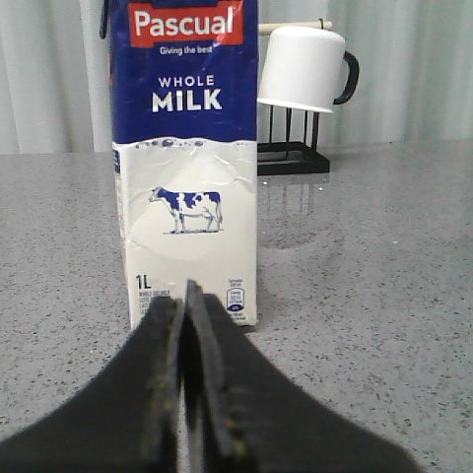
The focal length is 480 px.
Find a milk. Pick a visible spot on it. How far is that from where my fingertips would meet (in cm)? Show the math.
Where the fingertips would meet: pixel (181, 354), depth ≈ 11.6 cm
Milk: pixel (183, 64), depth ≈ 24.1 cm
Ahead = object depth - fingertip depth = 24.1 - 11.6 = 12.5 cm
Right of the fingertips ≈ 0.1 cm
Down from the fingertips ≈ -10.8 cm
Total distance = √(ahead² + right² + down²) = √(12.5² + 0.1² + (-10.8)²) = 16.5 cm
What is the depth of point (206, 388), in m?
0.077
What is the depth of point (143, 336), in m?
0.089
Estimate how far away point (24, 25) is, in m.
0.700
